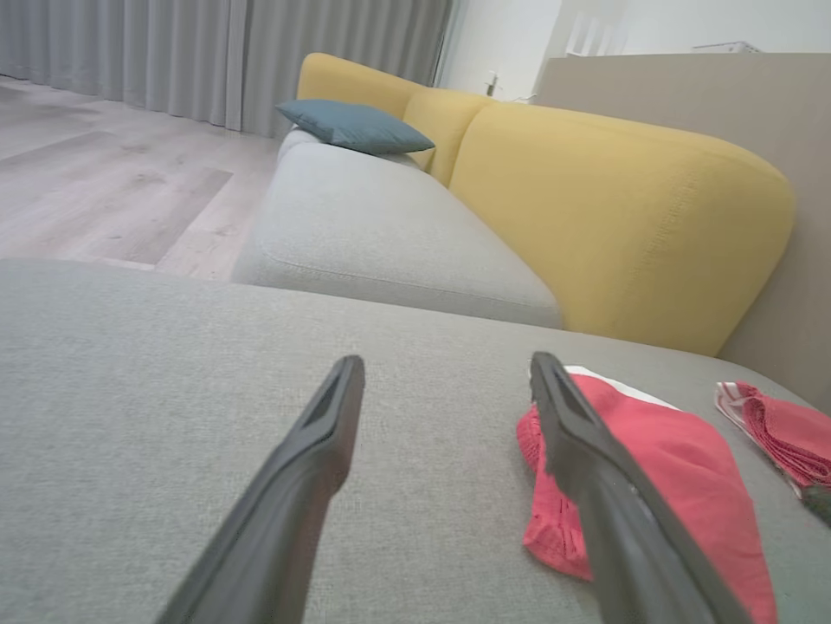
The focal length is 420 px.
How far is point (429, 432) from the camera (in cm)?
29.8
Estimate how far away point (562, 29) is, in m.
1.671
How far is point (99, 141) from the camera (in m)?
1.994
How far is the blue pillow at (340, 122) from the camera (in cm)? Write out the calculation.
Actual size ≈ 65.8 cm
Edge pixels: (277, 107), (433, 145)
Apparent size = √((433 - 277)² + (145 - 107)²) = 161 px
Depth = focal length · actual size / apparent size = 420 · 65.8 / 161 = 171.7 cm
